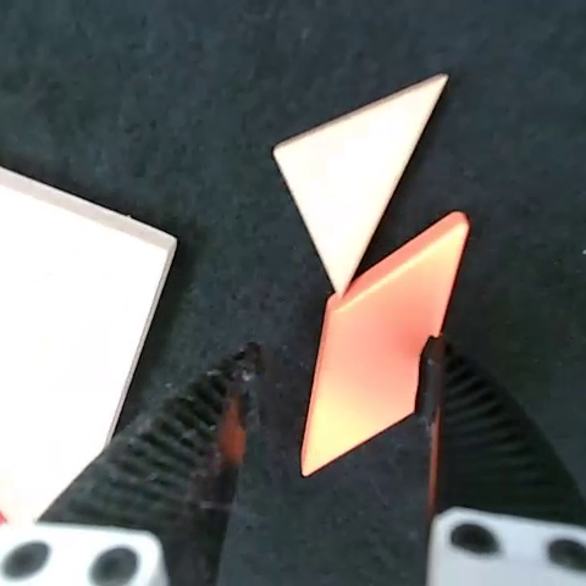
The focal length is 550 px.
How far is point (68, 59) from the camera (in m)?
0.112
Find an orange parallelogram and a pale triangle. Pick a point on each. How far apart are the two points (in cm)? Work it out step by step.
Orange parallelogram: at (385, 342), depth ≈ 13.2 cm
Pale triangle: at (354, 177), depth ≈ 11.7 cm
Gap in the image plane ≈ 3.8 cm
Depth gap = 13.2 − 11.7 = 1.5 cm
Total distance = √(gap in the image plane² + depth gap²) = √(3.8² + 1.5²) = 4.1 cm
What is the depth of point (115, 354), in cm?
13.6
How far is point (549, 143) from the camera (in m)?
0.120
